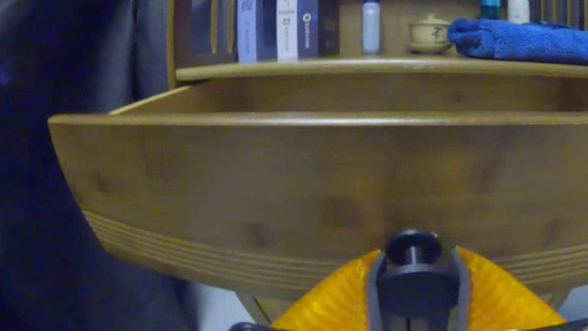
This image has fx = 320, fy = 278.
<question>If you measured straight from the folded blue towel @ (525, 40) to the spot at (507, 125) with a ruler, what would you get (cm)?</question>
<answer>26.5cm</answer>
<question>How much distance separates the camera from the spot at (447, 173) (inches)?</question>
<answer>4.7in</answer>
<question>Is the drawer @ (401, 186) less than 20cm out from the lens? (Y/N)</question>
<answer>Y</answer>
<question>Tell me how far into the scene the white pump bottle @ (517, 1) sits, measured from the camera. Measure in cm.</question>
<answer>40.0cm</answer>
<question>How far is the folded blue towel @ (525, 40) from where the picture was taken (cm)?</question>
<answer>25.6cm</answer>
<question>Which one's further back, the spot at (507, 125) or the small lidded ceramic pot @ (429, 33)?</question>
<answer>the small lidded ceramic pot @ (429, 33)</answer>
